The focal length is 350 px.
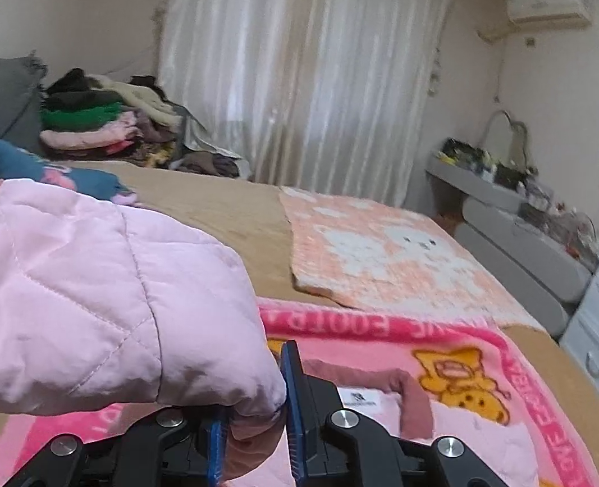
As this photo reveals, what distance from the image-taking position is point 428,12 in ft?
7.21

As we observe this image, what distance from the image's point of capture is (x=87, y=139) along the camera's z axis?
1523 millimetres

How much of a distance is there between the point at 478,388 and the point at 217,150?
89.23 inches

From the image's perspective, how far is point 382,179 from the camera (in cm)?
275.2

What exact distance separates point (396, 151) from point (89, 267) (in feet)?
9.26

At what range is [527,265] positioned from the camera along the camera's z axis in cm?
157.1

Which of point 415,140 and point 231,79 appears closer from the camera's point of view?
point 231,79

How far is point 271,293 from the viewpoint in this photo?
75.0cm

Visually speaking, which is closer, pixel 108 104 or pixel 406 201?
pixel 108 104

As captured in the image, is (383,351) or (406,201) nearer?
(383,351)

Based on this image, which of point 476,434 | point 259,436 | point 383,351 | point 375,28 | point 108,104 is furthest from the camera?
point 375,28

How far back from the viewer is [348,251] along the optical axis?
41.25 inches

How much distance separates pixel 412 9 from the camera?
7.195 ft

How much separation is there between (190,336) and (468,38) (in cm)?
330.6

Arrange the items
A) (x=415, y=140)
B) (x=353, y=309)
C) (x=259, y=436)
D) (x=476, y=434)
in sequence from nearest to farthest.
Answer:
1. (x=259, y=436)
2. (x=476, y=434)
3. (x=353, y=309)
4. (x=415, y=140)

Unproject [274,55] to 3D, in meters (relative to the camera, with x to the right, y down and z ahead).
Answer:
(-0.141, -1.372, 2.253)

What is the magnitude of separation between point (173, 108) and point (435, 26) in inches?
84.95

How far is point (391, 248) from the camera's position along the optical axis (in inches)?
45.55

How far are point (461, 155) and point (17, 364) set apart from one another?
3.02 meters

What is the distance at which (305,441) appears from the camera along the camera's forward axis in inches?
2.72

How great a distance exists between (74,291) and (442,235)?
1.53m

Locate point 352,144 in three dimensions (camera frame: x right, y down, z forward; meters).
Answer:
(0.430, -0.777, 2.634)

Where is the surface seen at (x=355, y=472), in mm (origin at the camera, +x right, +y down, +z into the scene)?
(13, 46, 59)
